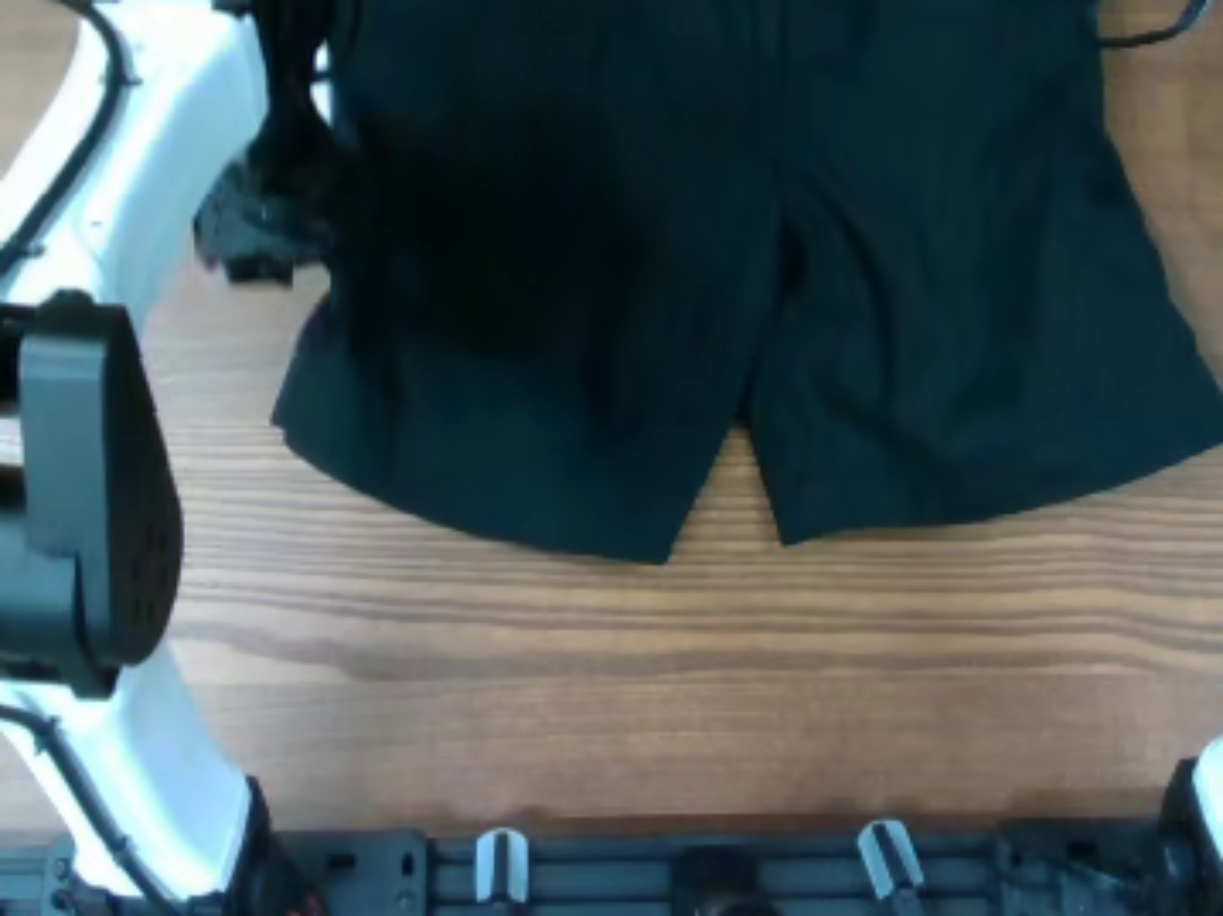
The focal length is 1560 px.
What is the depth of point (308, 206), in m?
0.761
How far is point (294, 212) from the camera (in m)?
0.760
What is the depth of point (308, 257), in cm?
79.4
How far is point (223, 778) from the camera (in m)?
0.671
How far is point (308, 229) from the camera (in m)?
0.780
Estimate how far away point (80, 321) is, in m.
0.465
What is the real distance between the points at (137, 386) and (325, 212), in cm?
30.3
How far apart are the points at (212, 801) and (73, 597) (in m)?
0.216
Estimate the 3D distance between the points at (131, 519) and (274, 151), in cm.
25.9
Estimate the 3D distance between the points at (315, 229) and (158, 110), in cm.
23.3
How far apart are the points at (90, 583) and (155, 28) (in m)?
0.220
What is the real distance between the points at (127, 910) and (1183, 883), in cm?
46.6
